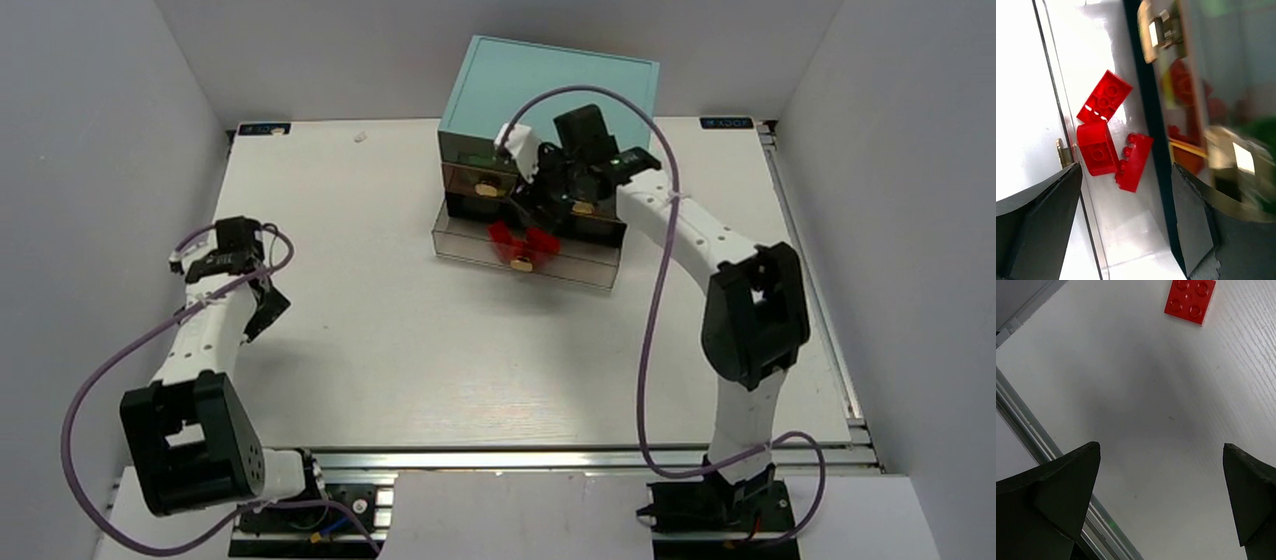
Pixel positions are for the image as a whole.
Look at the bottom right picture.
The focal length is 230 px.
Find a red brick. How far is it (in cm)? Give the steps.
Location: (1189, 301)
Endpoints: (1170, 290), (1209, 303)
Apparent size = √((1209 − 1170)² + (303 − 290)²) = 41 px
True size ≈ 3.2 cm
Distance from the camera = focal length × true size ÷ apparent size = 230 × 3.2 ÷ 41 = 18.0 cm
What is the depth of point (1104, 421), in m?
0.240
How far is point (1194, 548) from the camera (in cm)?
27.0
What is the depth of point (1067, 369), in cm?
23.0
